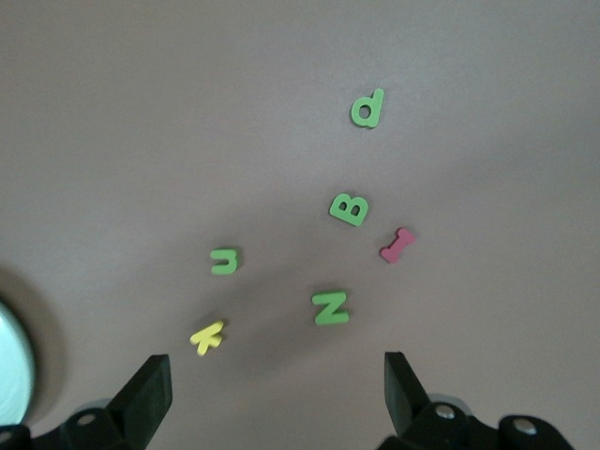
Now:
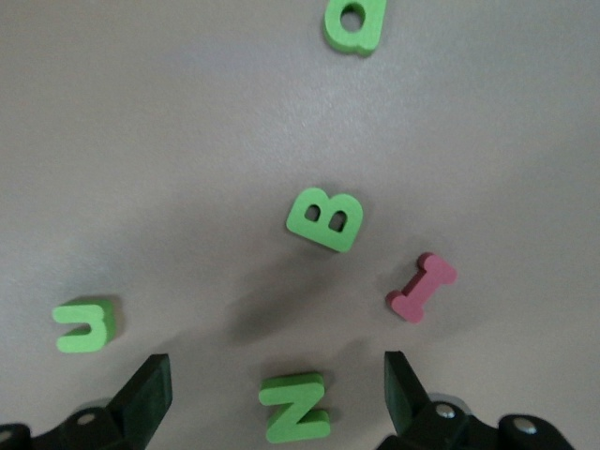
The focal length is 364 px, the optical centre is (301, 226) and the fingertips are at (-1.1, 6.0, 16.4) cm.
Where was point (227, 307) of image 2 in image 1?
[296, 254]
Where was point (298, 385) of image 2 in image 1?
[332, 294]
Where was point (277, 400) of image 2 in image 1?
[321, 301]
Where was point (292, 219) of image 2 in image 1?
[332, 209]
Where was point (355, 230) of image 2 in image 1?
[364, 215]
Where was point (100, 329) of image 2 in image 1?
[233, 262]
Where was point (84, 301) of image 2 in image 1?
[226, 248]
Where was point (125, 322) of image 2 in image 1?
[244, 259]
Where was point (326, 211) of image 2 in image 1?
[349, 205]
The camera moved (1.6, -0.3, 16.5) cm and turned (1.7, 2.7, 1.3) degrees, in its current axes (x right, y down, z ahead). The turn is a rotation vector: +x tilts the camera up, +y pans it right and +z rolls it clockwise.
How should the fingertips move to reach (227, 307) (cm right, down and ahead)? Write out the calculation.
Same point in image 1: (296, 254)
Lens distortion: small
Corrected for the turn = (296, 254) rotated by (-1.7, -2.7, -1.3) degrees = (280, 265)
Shift in x = 280 − 227 = 53 px
Pixels from centre = 280 − 301 = -21 px
Depth = (focal length × move right − pixels from centre × move ahead) ÷ shift = (364 × 1.6 − (-21) × 16.5) ÷ 53 = (582.4 − (-346.5)) ÷ 53 = 928.9 ÷ 53 = 17.5 cm
Right of the camera = (x − centre x) × depth ÷ focal length = (227 − 301) × 17.5 ÷ 364 = -3.6 cm
Down from the camera = (y − centre y) × depth ÷ focal length = (307 − 226) × 17.5 ÷ 364 = 3.9 cm
Offset = (right, down, depth) − fingertips = (-3.6, 3.9, 17.5) − (-1.1, 6.0, 16.4) = (-2.5, -2.1, 1.1) cm
Would the fingertips close on that exact spot? no
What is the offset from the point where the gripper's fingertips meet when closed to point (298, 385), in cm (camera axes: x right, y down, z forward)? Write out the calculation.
Same point in image 1: (332, 294)
Lens distortion: small
Corrected for the turn = (332, 294) rotated by (-1.7, -2.7, -1.3) degrees = (317, 304)
Shift in y = 304 − 385 = -81 px
Pixels from centre = 304 − 226 = 78 px
Depth = (focal length × move down − pixels from centre × move ahead) ÷ shift = (364 × (-0.3) − 78 × 16.5) ÷ (-81) = (-109.2 − 1287) ÷ (-81) = -1396.2 ÷ (-81) = 17.2 cm
Right of the camera = (x − centre x) × depth ÷ focal length = (298 − 301) × 17.2 ÷ 364 = -0.1 cm
Down from the camera = (y − centre y) × depth ÷ focal length = (385 − 226) × 17.2 ÷ 364 = 7.5 cm
Offset = (right, down, depth) − fingertips = (-0.1, 7.5, 17.2) − (-1.1, 6.0, 16.4) = (1.0, 1.5, 0.8) cm
Would the fingertips close on that exact spot? maybe
